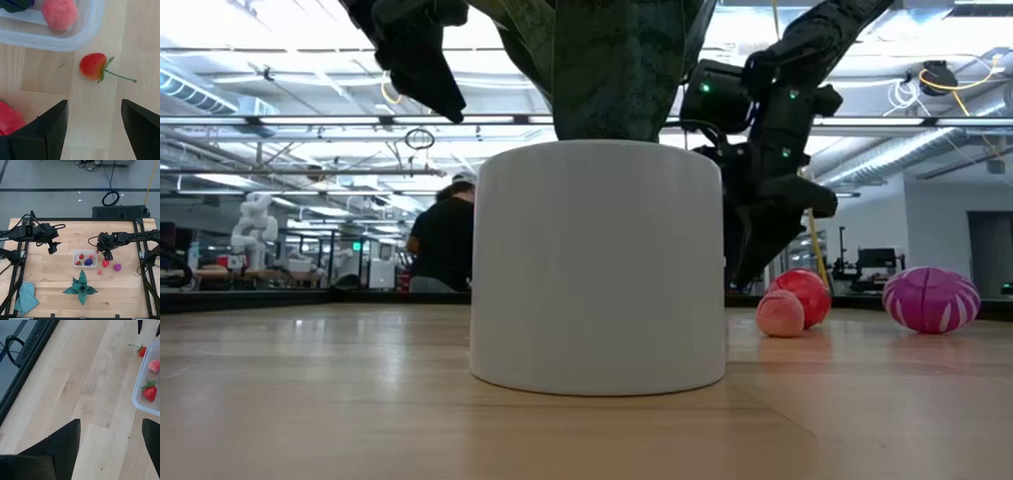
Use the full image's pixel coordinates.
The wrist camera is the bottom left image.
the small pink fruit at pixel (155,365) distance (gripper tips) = 28.3 cm
